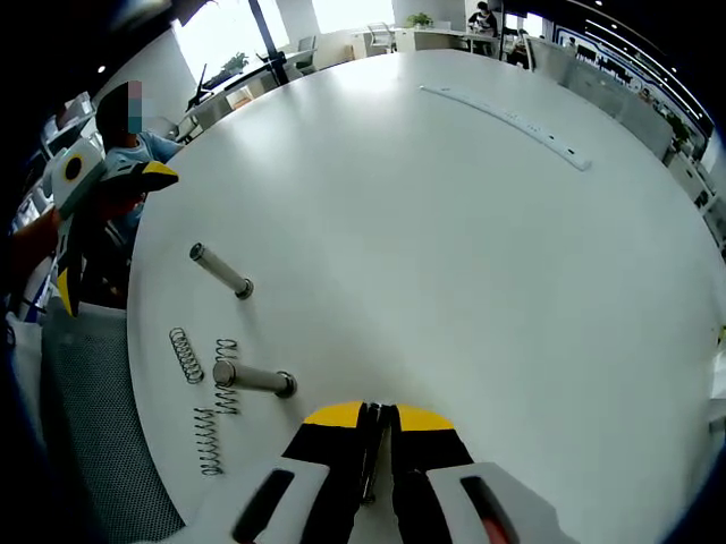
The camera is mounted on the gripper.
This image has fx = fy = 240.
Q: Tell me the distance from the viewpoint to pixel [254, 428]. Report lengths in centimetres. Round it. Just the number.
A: 12
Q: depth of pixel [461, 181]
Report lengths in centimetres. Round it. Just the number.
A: 18
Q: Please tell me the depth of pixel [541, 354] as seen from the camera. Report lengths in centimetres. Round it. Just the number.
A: 12
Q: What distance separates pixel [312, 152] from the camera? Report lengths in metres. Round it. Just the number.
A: 0.24
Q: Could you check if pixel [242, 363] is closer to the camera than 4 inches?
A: Nope.
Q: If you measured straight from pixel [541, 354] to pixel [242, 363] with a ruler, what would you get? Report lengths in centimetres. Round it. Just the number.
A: 20
